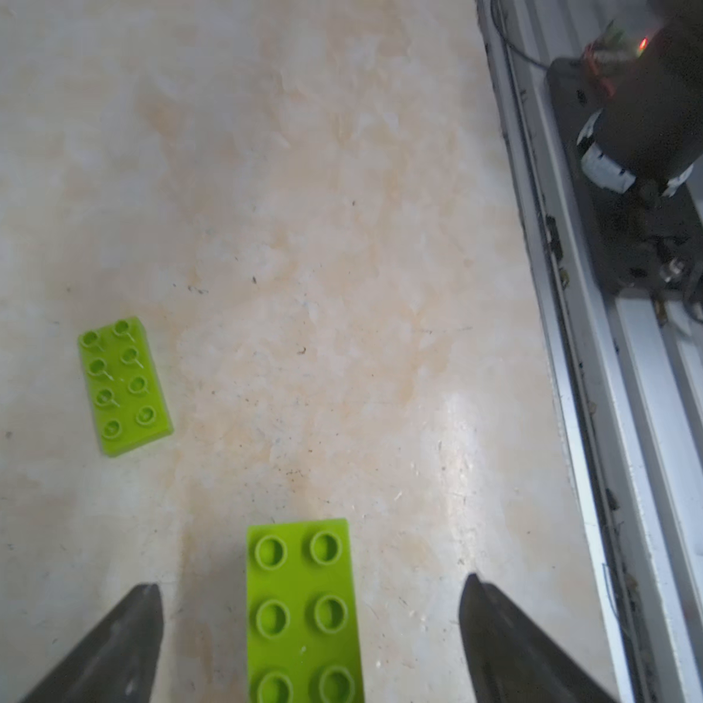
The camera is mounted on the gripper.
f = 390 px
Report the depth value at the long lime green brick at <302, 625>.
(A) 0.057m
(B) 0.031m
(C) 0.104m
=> C
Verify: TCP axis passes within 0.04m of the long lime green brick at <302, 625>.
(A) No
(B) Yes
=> B
